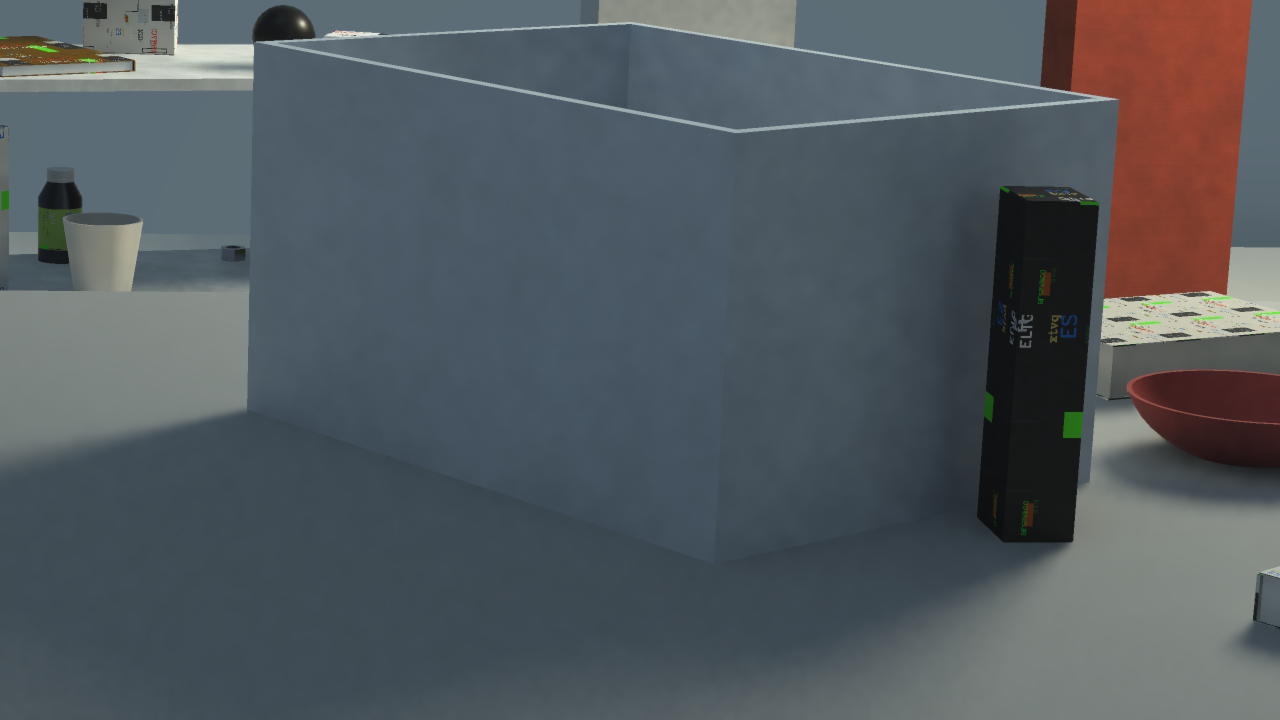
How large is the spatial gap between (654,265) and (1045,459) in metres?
0.234

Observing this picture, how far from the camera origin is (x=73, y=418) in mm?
1815

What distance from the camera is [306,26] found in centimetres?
327.2

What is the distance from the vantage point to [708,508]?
1.572 meters

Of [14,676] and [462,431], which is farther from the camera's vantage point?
[462,431]

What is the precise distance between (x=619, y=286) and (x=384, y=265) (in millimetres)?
195

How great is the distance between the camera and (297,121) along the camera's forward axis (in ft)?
5.868

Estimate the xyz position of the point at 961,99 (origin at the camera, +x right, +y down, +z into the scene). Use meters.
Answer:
(0.186, -0.151, 1.802)

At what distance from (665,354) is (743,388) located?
0.046m

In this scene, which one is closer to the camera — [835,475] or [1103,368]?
[835,475]

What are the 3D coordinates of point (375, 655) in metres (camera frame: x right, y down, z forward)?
(-0.119, 0.133, 1.402)

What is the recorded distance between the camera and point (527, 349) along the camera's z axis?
1662mm

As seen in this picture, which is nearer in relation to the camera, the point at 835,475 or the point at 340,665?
the point at 340,665

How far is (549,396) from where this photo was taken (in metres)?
1.653

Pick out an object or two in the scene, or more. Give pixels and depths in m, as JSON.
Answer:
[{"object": "box", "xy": [1037, 363], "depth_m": 1.620}]

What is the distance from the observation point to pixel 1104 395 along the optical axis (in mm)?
1994

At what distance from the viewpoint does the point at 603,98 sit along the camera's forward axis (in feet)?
6.549

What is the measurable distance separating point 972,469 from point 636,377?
8.49 inches
